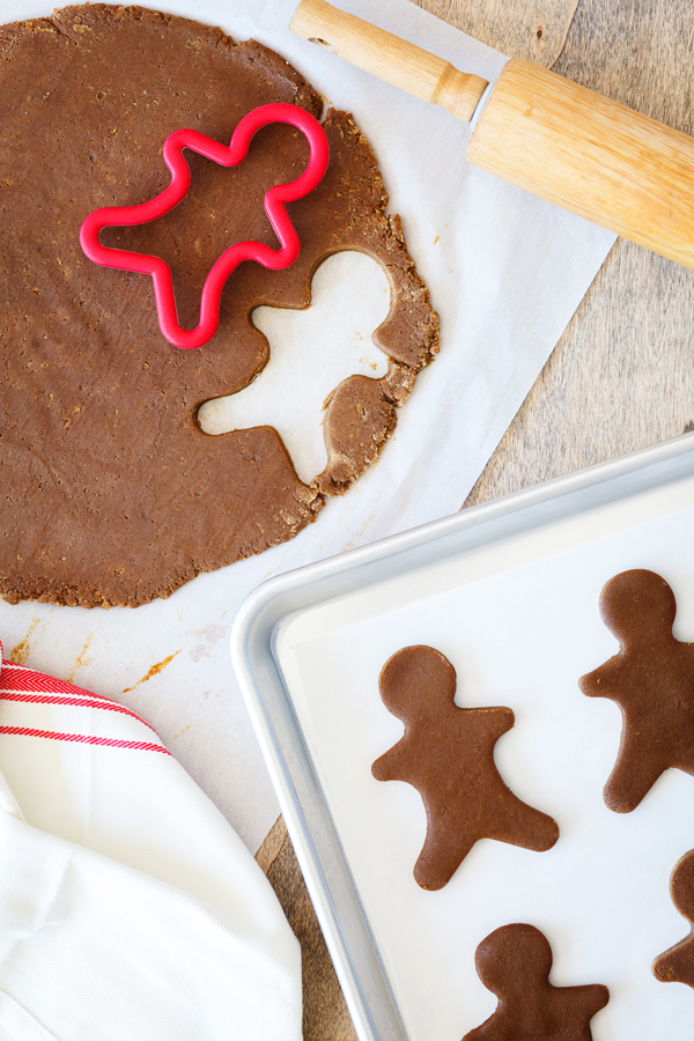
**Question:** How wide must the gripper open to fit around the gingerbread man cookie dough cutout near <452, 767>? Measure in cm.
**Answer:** Probably around 6.1 cm.

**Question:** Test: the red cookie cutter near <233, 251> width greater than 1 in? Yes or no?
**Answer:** yes

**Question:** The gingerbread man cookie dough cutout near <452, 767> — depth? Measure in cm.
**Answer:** Depth: 32.8 cm.

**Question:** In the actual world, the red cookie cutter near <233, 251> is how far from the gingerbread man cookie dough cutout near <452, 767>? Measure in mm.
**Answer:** Best guess: 235 mm.

